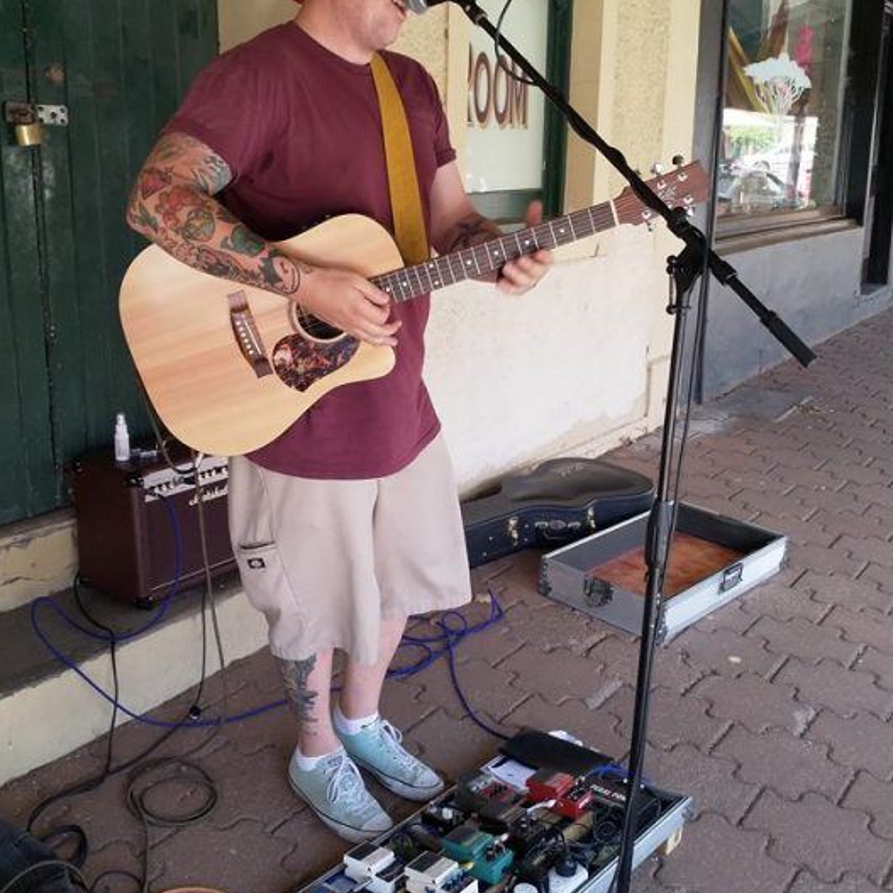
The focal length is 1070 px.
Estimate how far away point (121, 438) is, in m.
3.027
